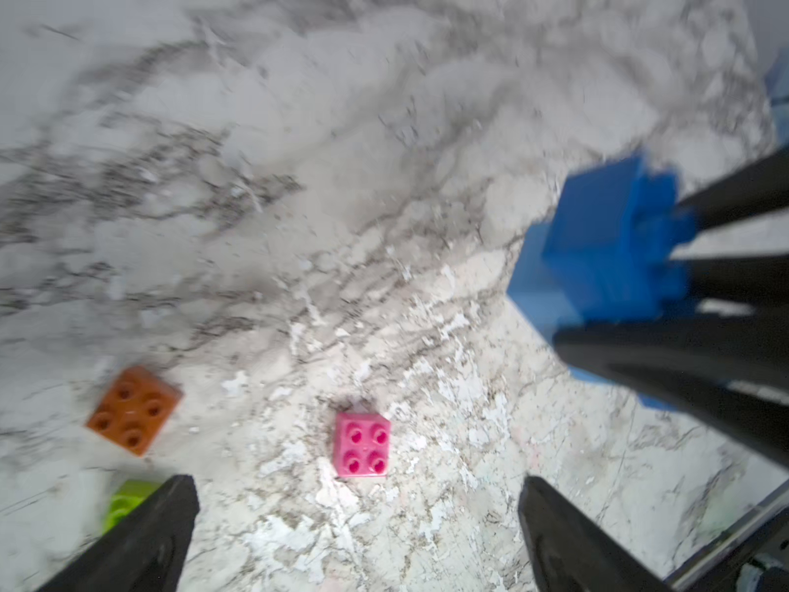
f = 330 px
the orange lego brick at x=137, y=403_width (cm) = 3
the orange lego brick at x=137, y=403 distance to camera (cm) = 17
